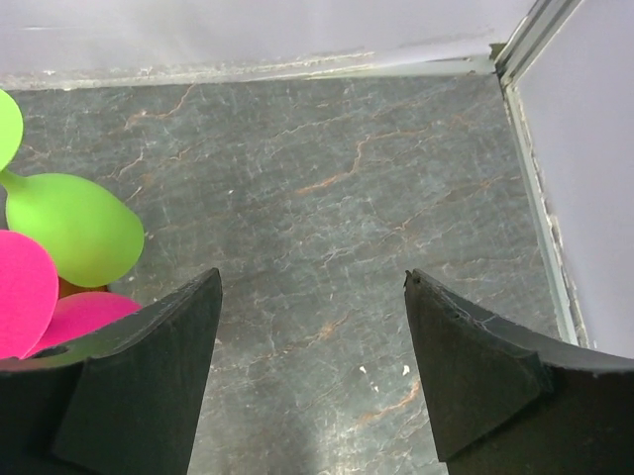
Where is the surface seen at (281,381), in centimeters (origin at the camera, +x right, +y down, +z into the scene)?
(-3.7, 15.3, 41.3)

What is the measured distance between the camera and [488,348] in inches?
3.14

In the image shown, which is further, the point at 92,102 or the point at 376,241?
the point at 92,102

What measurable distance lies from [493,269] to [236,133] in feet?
1.18

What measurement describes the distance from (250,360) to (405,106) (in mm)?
378

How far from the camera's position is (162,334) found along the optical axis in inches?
3.65

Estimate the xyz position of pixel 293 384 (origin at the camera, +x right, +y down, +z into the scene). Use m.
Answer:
(-0.025, 0.156, 0.413)

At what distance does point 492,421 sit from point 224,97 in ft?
1.68

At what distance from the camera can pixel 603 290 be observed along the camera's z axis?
1.417ft

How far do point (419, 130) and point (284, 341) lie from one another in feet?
1.05

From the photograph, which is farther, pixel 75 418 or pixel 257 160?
pixel 257 160

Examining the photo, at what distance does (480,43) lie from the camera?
1.774ft

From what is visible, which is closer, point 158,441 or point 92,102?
point 158,441

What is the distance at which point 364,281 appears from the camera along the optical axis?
44.8cm

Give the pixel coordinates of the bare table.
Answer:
[348, 198]

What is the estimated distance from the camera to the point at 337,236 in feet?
1.52

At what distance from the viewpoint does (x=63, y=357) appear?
0.231 feet

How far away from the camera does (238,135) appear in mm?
495
